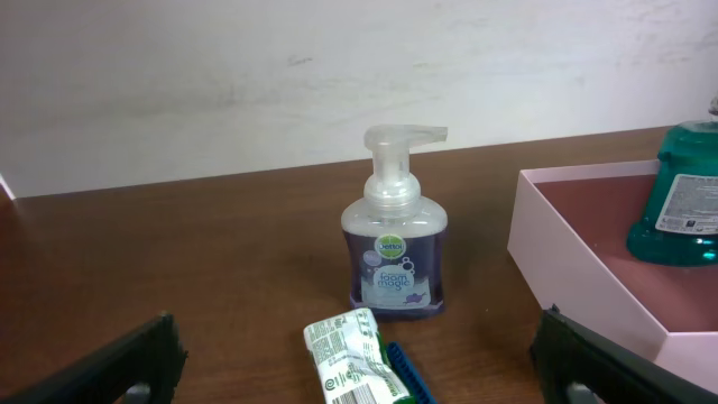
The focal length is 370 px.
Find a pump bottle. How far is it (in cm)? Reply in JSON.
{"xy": [395, 219], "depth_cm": 26.4}
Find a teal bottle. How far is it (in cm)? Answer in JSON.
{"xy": [674, 233], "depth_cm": 32.1}
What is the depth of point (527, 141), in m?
0.633
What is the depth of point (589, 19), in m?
0.550
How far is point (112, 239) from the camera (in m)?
0.474
